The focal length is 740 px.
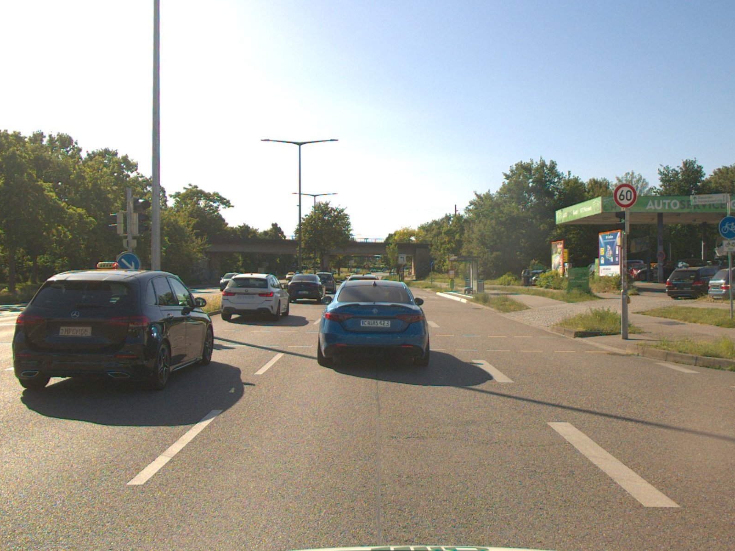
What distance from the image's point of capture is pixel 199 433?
719cm

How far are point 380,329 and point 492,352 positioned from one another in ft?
15.4

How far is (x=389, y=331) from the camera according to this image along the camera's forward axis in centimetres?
1143

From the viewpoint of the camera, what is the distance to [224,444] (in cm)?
690

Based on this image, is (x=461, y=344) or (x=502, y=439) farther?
(x=461, y=344)

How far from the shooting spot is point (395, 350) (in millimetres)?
11344

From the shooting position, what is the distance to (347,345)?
1135cm

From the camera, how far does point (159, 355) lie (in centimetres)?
956

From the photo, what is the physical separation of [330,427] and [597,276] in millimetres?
43891

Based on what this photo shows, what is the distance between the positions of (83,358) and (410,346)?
4804 millimetres

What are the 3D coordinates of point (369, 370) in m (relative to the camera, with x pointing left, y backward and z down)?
(-0.03, -12.08, 1.48)

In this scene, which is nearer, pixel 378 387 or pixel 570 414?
pixel 570 414

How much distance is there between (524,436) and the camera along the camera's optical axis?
7078 mm

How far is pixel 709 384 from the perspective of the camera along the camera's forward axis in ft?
35.0

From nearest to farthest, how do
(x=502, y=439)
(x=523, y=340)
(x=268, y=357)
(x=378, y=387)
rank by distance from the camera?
(x=502, y=439), (x=378, y=387), (x=268, y=357), (x=523, y=340)

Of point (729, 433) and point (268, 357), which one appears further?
point (268, 357)

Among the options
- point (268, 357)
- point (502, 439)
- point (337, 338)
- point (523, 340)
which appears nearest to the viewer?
point (502, 439)

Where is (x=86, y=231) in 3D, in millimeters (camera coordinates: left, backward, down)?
(21393, -57145, -3203)

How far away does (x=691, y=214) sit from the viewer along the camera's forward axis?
53904 mm

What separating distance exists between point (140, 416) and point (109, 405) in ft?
2.88

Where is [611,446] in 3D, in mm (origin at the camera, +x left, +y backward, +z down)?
(-2247, -6771, 1505)

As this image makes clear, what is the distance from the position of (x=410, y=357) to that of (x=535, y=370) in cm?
228

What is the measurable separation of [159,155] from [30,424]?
47.3 ft
